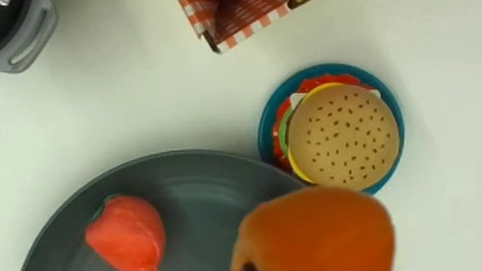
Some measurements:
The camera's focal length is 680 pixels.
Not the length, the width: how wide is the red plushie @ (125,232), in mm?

Maybe 50 millimeters.

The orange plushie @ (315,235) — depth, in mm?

About 155 millimeters.

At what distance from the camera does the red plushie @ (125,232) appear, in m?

Maybe 0.439 meters.

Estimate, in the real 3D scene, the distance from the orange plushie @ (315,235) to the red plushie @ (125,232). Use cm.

roughly 29.1 centimeters

